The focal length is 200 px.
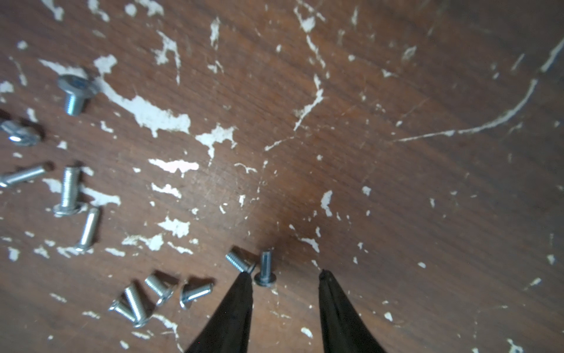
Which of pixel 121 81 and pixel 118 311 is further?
pixel 118 311

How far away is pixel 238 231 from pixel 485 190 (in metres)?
0.12

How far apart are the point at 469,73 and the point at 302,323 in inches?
5.46

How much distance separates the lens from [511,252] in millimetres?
96

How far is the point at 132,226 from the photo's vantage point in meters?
0.11

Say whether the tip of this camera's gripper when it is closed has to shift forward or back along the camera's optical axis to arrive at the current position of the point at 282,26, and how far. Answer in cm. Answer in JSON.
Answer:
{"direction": "back", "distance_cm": 1.8}

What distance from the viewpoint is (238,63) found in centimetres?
8.2

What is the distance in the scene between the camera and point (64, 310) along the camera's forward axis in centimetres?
12.5

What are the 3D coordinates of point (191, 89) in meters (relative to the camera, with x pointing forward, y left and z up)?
(0.086, 0.040, 0.033)

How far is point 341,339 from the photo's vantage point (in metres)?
0.07

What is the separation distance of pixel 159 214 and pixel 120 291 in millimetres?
58

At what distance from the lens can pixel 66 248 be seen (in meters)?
0.11

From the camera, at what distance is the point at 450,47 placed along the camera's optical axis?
75mm

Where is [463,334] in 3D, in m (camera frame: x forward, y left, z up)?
(0.110, -0.101, -0.085)

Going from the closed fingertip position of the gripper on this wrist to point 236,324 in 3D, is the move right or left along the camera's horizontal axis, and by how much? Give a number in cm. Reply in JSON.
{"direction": "left", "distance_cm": 1.8}

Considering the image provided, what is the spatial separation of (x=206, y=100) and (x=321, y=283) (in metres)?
0.09

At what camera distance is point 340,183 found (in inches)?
3.63

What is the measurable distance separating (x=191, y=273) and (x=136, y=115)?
81mm

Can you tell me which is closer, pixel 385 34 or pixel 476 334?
pixel 385 34

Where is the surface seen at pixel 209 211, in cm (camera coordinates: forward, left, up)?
(10.0, 3.8, -1.9)

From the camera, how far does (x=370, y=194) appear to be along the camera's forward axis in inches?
3.64

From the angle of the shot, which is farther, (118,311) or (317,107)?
(118,311)

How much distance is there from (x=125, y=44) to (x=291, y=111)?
7.4cm

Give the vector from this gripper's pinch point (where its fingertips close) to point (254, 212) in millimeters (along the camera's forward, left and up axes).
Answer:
(4, 15, 32)

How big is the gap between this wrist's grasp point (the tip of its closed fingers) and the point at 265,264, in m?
0.01
